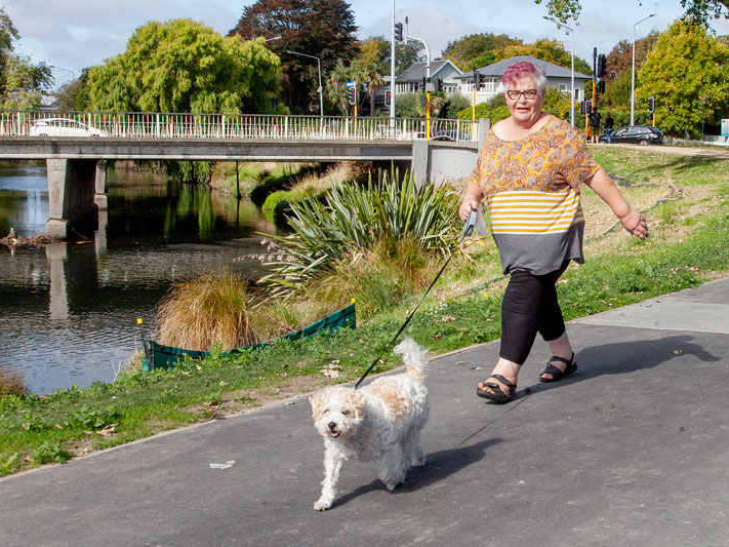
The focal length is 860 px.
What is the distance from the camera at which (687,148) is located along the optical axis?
35.4 meters

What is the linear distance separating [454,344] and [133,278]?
21708 millimetres

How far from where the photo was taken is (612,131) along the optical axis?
62.2 metres

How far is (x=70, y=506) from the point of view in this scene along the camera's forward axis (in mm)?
4835

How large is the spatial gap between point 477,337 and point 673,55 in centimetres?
6654

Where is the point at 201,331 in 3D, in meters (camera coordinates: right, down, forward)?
(-2.53, 0.91, 13.26)

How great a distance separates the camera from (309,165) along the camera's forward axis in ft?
198

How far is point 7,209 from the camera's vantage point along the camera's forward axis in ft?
162

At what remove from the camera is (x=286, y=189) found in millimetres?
56035

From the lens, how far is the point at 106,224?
45.6 meters

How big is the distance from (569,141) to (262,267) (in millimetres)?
23969

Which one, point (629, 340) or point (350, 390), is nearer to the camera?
point (350, 390)

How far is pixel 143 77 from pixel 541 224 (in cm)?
5871

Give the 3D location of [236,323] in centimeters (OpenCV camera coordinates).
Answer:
(-200, 78, 1335)

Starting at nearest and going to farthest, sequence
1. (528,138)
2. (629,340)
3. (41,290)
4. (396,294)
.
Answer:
(528,138) < (629,340) < (396,294) < (41,290)

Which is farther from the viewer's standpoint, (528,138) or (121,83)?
(121,83)

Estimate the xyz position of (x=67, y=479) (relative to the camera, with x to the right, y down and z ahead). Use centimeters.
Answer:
(-184, 127, 527)

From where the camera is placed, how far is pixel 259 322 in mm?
13400

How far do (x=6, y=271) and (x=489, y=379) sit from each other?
88.5ft

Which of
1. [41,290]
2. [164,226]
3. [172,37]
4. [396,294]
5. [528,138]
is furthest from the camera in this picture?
[172,37]

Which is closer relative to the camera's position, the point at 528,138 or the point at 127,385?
the point at 528,138

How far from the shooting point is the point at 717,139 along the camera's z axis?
67809mm

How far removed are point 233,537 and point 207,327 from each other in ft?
30.2
